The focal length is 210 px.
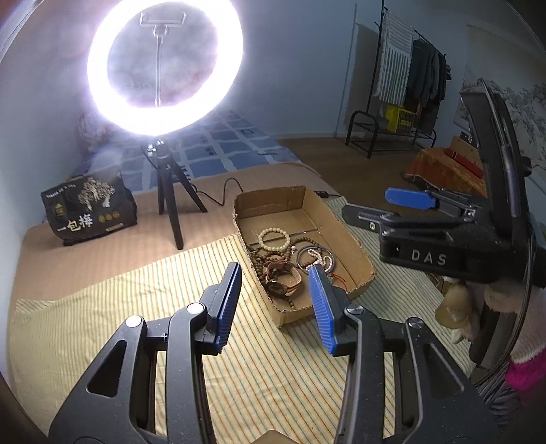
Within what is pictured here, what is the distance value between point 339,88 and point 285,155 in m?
1.528

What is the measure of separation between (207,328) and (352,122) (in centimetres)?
207.0

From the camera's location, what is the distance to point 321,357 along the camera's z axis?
0.241m

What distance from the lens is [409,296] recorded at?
318mm

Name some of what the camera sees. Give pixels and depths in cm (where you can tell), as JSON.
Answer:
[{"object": "shallow cardboard box", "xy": [355, 249], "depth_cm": 34.0}, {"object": "black bag", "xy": [89, 212]}, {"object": "watch", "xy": [281, 285], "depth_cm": 29.5}, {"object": "striped yellow cloth", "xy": [102, 307]}, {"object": "cream bead bracelet", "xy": [273, 237]}, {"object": "black tripod", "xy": [167, 191], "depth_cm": 34.8}]

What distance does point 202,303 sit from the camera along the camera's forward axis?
0.254 ft

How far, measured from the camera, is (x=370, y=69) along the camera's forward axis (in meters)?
1.671

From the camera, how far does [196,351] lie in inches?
2.29

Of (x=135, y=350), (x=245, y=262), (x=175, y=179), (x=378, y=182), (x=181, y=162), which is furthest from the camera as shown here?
(x=378, y=182)

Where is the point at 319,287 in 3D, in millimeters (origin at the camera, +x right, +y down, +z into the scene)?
(22, 33, 93)

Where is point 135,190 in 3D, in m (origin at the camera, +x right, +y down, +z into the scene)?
(-0.417, -0.077, 0.532)

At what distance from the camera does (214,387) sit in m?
0.195

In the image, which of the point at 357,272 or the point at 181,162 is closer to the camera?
the point at 357,272

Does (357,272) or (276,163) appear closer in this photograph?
(357,272)

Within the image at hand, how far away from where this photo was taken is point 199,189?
0.536 m

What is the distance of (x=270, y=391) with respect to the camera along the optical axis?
199 mm

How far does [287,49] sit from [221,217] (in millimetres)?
1624

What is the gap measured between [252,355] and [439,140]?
3390mm
